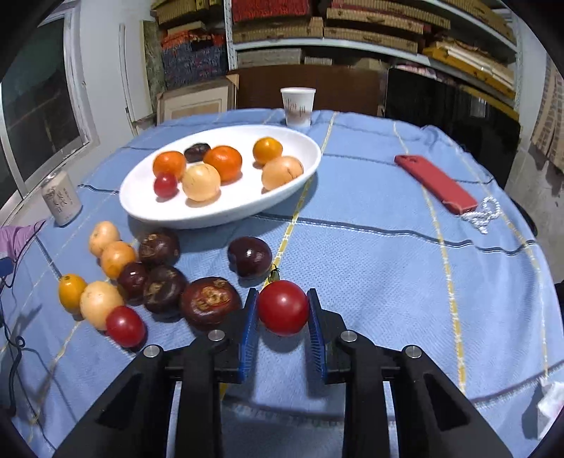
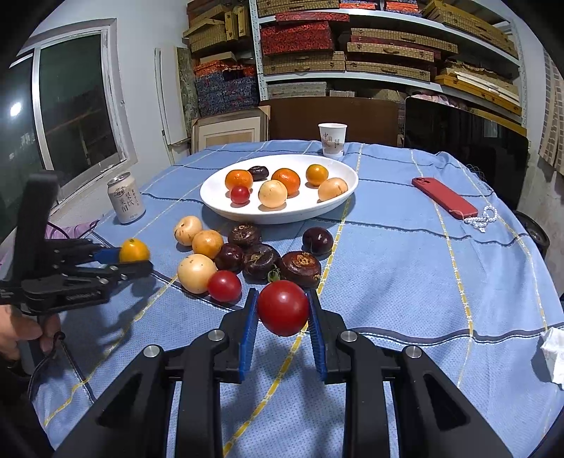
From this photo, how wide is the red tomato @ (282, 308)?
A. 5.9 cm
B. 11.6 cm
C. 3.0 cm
C

